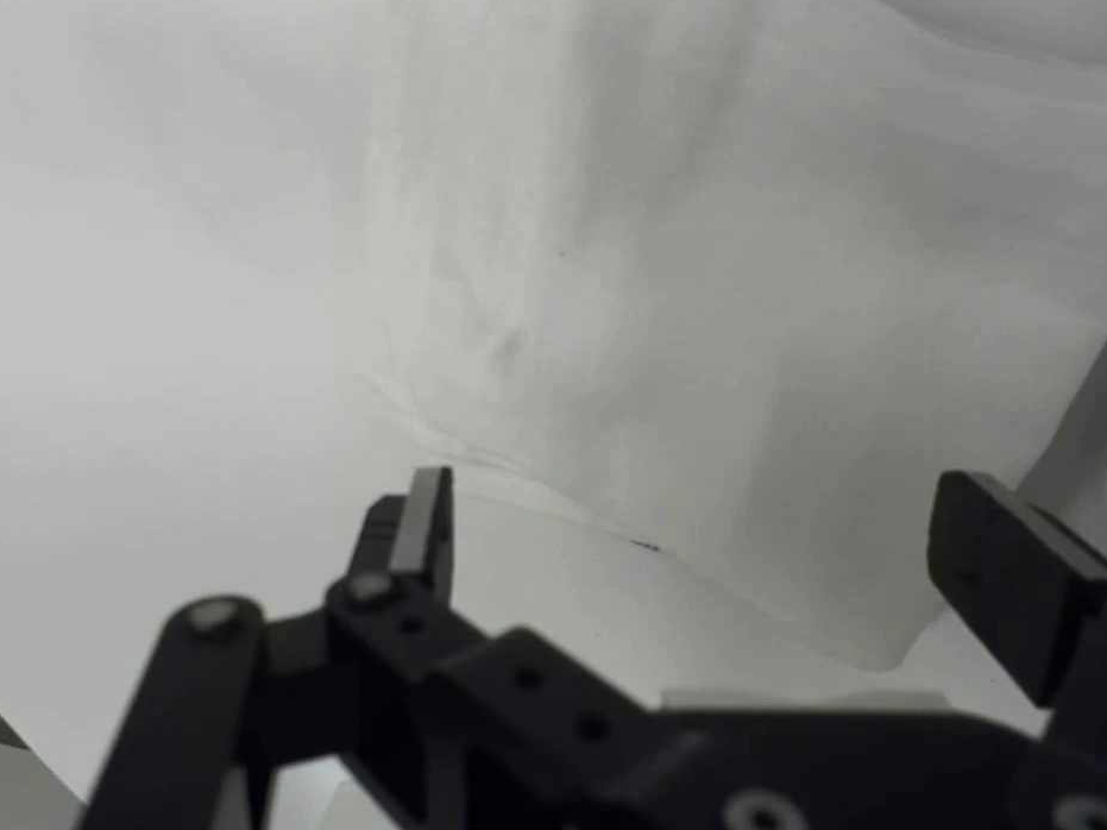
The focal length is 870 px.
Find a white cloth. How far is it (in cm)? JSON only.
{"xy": [765, 219], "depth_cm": 19.3}
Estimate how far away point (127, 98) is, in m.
0.288
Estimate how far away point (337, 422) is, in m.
0.326
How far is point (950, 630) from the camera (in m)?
0.272
